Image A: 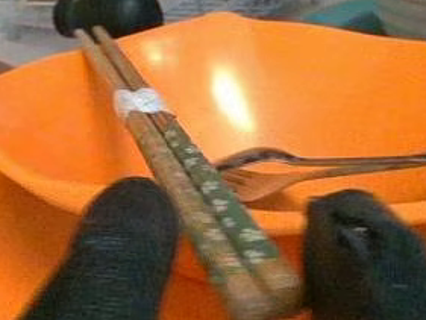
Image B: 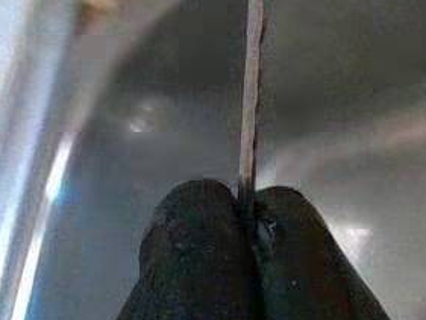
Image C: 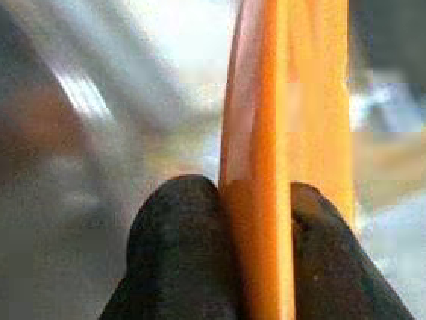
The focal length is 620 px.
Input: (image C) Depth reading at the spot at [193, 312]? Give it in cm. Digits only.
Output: 6.2
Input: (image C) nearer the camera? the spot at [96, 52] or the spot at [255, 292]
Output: spot at [255, 292]
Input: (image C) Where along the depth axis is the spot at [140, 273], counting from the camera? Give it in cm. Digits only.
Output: 6.9
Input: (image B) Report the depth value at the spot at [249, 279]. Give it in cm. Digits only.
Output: 7.1
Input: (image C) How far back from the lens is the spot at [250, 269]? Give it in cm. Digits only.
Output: 6.9
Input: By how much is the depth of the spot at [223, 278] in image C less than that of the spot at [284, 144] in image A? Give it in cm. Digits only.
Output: 20.5
